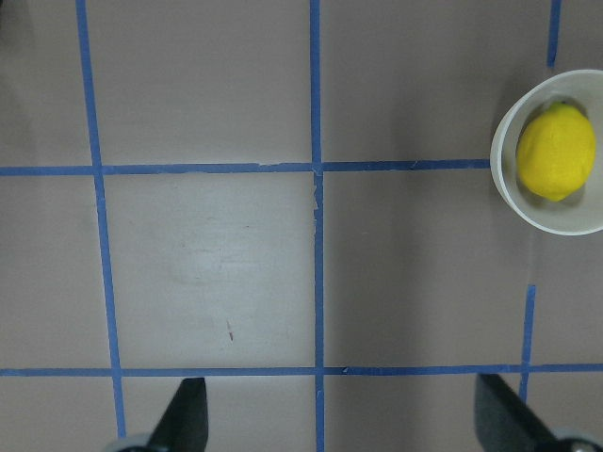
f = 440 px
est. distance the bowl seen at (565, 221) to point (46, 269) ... 22.1 inches
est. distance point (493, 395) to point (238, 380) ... 17.1 inches
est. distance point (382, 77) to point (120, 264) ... 14.0 inches
